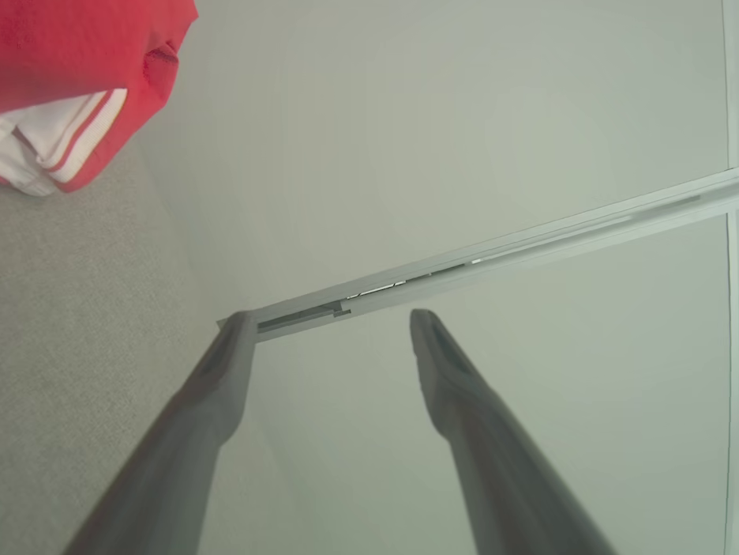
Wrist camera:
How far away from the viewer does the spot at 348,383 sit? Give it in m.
~0.760m
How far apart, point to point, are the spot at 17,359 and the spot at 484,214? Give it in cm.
~65.2cm
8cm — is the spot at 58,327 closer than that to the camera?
No
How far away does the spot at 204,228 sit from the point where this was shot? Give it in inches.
~25.7in
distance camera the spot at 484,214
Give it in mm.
~687mm
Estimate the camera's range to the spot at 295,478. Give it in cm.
~80.6cm
